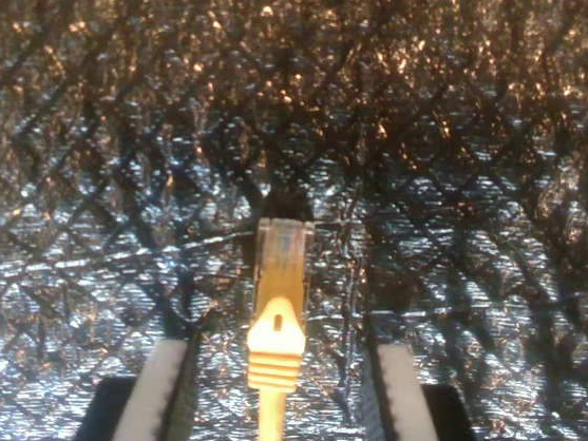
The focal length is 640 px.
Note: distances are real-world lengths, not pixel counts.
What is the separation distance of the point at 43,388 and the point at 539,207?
0.390 ft

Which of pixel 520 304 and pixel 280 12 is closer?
pixel 280 12

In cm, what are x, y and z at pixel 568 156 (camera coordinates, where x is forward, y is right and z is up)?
(13.1, 5.5, 1.3)

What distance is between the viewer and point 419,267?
0.14m

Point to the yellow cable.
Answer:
[280,282]

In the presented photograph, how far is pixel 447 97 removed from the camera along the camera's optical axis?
12.6 cm

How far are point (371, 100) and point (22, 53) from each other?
0.07 metres

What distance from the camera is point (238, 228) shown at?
0.446 ft

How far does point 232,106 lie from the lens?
126mm

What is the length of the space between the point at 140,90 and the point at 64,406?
8.0cm

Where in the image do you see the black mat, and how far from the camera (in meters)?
[68, 122], 0.126 meters

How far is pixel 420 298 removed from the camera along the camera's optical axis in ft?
0.47

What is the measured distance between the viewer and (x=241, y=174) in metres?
0.13

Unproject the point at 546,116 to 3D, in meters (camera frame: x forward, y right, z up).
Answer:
(0.128, 0.050, 0.021)

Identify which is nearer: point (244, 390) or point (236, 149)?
point (236, 149)

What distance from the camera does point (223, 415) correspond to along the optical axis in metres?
0.16

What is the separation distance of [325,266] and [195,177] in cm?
3.4

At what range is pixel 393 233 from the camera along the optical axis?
0.14m
